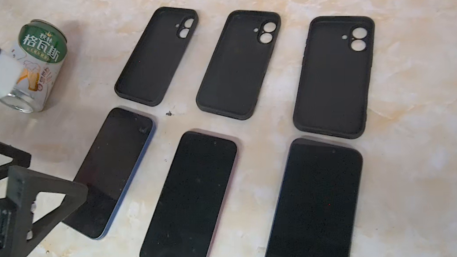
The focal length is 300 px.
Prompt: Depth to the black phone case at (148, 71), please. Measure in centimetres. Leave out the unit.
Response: 41.1

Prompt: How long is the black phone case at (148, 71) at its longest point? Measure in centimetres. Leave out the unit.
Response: 15.2

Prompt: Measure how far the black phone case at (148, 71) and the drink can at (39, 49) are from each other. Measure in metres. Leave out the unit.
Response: 0.150

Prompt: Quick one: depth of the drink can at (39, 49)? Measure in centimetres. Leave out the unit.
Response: 40.5

